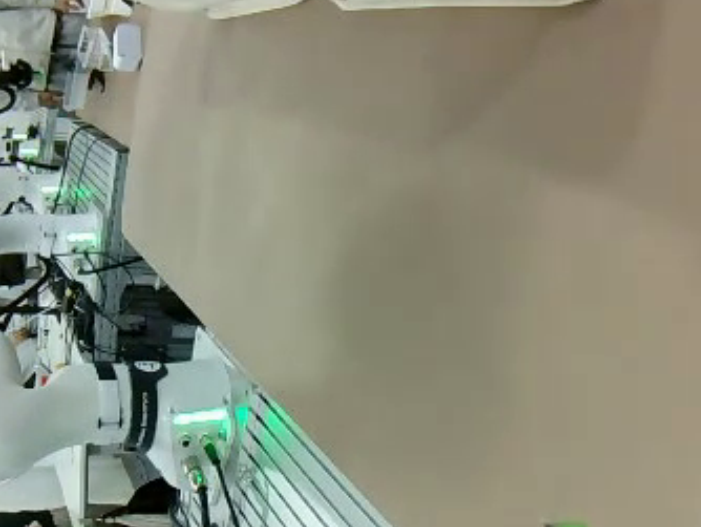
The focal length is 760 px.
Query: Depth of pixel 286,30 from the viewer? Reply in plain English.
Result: It's about 25.8 in away.
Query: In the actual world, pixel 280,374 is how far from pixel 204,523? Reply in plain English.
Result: Straight line: 21.7 in.
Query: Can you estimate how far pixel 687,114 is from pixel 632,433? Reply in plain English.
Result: Somewhere around 5.4 in.
